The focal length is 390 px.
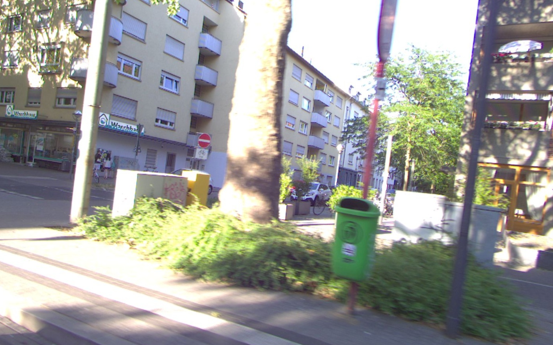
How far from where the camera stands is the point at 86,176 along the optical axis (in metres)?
7.74

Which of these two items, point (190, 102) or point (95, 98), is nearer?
point (95, 98)

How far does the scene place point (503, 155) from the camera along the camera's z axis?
1859 centimetres

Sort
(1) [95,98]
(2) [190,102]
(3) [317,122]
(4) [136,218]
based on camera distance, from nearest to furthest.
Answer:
1. (4) [136,218]
2. (1) [95,98]
3. (2) [190,102]
4. (3) [317,122]

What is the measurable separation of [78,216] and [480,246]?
732cm

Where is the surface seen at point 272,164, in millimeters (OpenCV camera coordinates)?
(-59, -102, 5182)

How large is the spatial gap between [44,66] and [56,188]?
15192 millimetres

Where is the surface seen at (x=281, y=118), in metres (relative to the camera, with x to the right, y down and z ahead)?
(0.06, -0.72, 5.43)

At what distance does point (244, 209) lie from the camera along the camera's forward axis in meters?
5.02

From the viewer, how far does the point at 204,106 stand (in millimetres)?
33121

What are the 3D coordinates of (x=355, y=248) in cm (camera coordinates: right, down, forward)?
(70, 65, 348)

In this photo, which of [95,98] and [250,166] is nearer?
[250,166]

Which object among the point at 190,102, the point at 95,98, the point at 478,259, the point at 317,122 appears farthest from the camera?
the point at 317,122

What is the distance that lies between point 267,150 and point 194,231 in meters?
1.40

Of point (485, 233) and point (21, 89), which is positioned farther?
point (21, 89)

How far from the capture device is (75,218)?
7.70 m

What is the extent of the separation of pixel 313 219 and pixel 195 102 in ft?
67.0

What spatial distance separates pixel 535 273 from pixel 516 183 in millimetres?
10856

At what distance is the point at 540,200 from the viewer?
59.6 feet

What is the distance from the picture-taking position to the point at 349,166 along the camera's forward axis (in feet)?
203

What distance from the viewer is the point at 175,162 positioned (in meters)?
31.6

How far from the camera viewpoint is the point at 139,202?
278 inches

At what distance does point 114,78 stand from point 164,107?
5.86 metres
